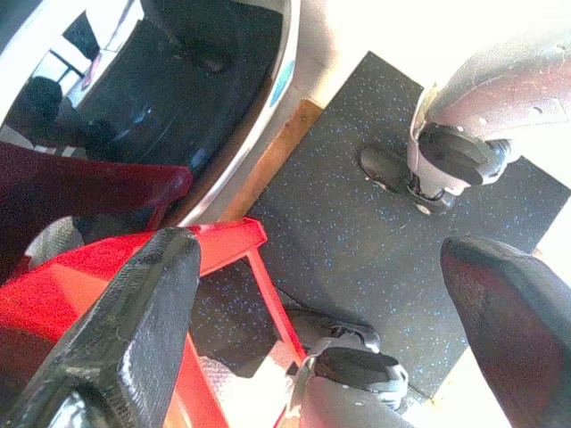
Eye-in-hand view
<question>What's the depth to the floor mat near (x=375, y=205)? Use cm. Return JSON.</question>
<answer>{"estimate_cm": 68.0}</answer>
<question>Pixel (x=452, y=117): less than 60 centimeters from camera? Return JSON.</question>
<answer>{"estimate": true}</answer>
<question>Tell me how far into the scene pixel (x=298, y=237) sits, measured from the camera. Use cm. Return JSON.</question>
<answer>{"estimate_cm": 68.2}</answer>
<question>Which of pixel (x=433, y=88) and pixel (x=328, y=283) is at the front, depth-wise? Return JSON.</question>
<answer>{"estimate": "pixel (x=433, y=88)"}</answer>
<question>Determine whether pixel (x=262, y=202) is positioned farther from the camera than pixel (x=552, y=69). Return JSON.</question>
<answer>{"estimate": true}</answer>
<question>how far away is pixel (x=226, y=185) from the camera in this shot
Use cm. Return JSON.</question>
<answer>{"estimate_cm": 76.7}</answer>
